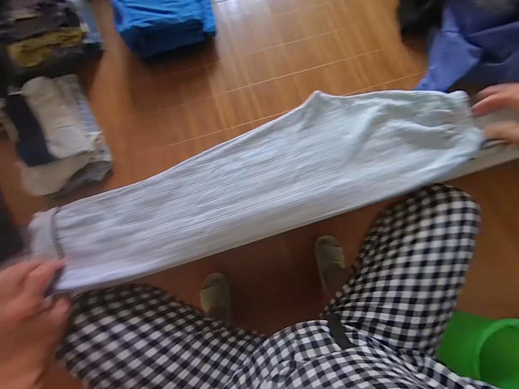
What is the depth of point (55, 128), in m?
0.325
